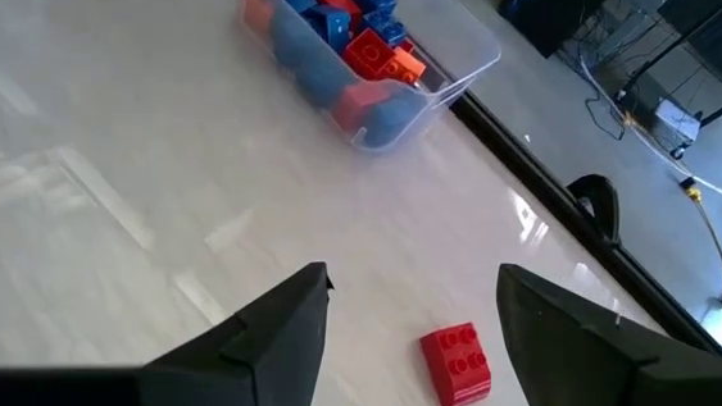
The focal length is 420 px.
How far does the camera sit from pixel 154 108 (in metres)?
0.285

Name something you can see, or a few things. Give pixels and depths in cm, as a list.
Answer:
- red brick (457, 364): 25.6 cm

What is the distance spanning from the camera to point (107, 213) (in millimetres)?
239

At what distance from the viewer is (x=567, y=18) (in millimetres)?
2468

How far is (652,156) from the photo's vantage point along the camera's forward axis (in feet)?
8.251

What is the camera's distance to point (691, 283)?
2039 mm

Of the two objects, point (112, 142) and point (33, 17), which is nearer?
point (112, 142)

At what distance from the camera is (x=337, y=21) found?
1.092 feet

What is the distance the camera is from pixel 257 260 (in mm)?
259

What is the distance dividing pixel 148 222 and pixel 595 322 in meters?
0.240

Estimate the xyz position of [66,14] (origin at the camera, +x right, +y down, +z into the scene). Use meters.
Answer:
(-0.203, -0.130, 0.295)

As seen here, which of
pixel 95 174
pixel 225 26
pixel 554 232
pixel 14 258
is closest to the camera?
pixel 14 258

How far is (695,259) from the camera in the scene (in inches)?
84.86

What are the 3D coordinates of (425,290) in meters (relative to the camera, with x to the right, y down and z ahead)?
(0.047, 0.063, 0.298)

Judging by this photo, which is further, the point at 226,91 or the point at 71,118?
the point at 226,91

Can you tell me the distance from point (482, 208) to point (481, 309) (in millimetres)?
97

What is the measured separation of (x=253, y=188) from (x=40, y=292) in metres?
0.126

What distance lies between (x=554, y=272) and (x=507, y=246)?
5.3cm
